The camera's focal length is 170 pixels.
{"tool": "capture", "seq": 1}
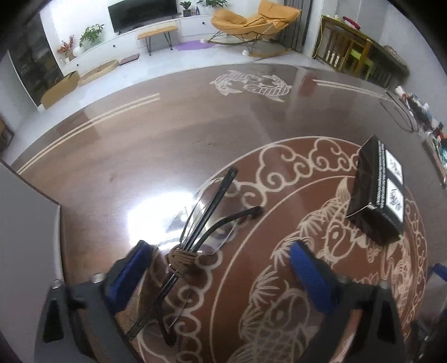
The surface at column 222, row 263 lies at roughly 11.9 cm from the camera.
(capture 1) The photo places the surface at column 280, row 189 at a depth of 14.4 cm.
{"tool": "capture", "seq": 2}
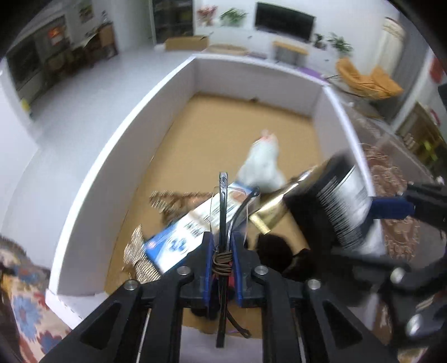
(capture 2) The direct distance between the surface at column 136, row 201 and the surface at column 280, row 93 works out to 37.4 cm.
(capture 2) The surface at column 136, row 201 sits 25.4 cm from the camera.
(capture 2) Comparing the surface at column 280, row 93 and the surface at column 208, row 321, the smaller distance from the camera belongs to the surface at column 208, row 321.
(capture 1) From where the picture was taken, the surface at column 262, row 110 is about 18.9 cm away.
